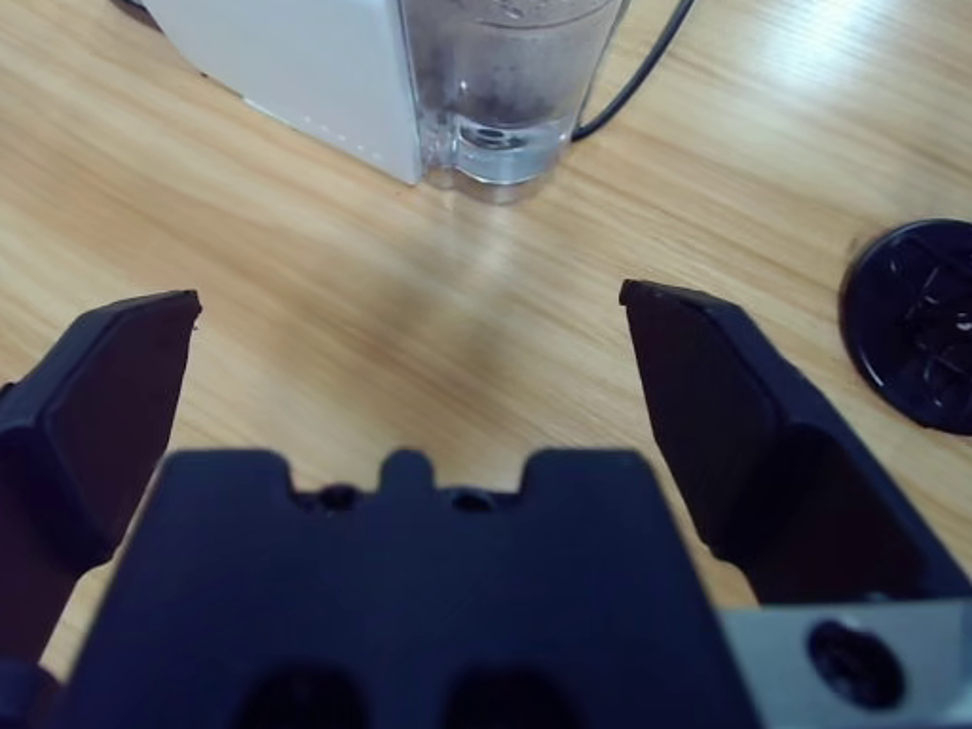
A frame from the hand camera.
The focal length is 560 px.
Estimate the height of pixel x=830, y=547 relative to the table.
It's 227 millimeters up.
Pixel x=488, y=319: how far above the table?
It's 0 millimeters up.
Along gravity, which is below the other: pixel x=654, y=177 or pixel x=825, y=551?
Pixel x=654, y=177 is lower.
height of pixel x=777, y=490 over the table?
It's 220 millimeters up.
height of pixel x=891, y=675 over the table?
Its height is 253 millimeters.
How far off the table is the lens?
It's 305 millimeters up.
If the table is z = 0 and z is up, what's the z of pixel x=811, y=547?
It's 223 millimeters up.
